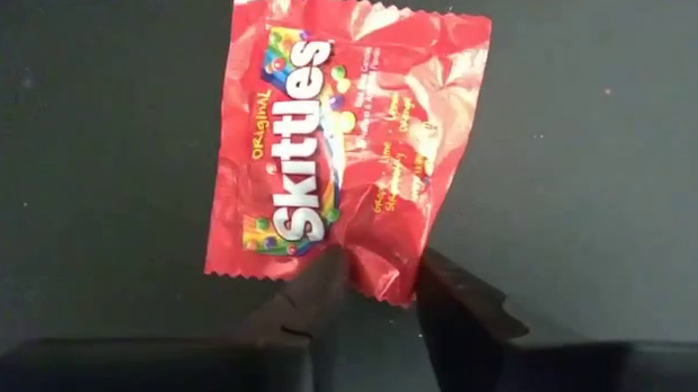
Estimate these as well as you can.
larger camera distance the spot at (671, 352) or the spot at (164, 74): The spot at (164, 74).
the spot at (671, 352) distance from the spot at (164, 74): 120 mm.
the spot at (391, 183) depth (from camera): 97 mm.
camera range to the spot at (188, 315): 104 mm.
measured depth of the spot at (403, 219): 97 mm.
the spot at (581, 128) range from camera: 105 mm.
